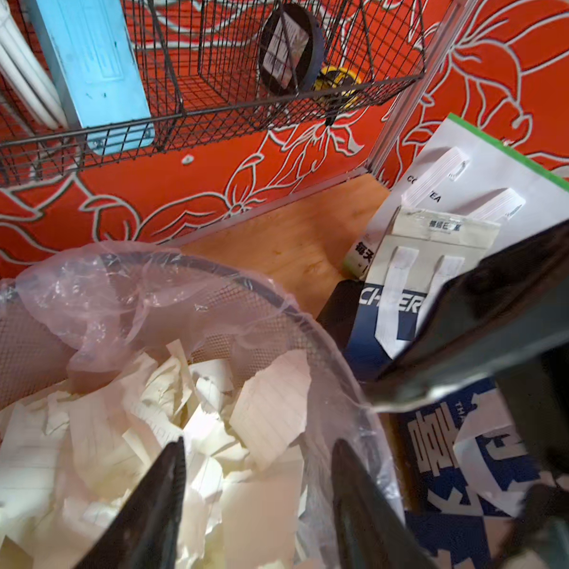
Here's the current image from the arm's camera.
Question: How far ahead of the fingertips, along the gripper's axis, is the white receipt at pixel (269, 411)?
1) 5 centimetres
2) 8 centimetres
Answer: 2

